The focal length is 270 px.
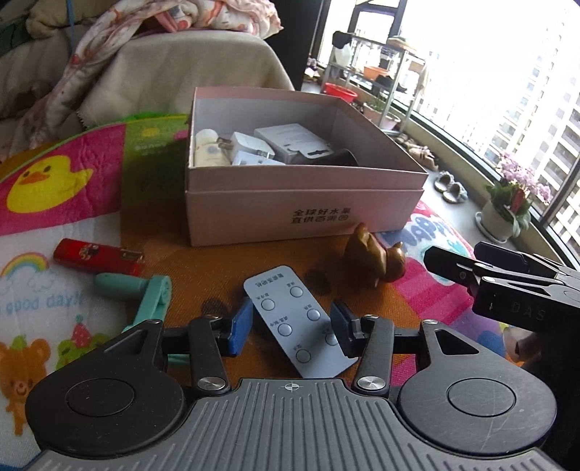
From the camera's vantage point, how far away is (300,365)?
0.129m

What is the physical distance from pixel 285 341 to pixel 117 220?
6.85 inches

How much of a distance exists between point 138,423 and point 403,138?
2364 mm

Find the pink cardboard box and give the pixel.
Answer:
[305,203]

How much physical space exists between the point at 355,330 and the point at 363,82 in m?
2.901

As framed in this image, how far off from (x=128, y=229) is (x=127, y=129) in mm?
206

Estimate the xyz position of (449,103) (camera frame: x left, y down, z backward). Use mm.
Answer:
(-1355, -1149, -1805)

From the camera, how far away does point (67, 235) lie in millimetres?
174

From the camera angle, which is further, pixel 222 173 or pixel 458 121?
pixel 458 121

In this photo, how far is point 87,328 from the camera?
0.132 metres

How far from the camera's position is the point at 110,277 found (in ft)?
0.484

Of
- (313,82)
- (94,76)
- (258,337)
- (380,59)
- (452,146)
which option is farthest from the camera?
(313,82)

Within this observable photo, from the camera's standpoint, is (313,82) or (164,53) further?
(313,82)

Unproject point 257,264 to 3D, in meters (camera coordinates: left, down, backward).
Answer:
(0.024, 0.019, -0.198)

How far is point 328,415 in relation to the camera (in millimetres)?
50

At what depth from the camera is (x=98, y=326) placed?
13.5 centimetres

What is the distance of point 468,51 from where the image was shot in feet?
4.760

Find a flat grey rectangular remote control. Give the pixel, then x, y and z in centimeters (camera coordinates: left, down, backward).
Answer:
[295,319], at (-0.3, 4.4, -14.4)

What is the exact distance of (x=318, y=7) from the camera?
0.747m
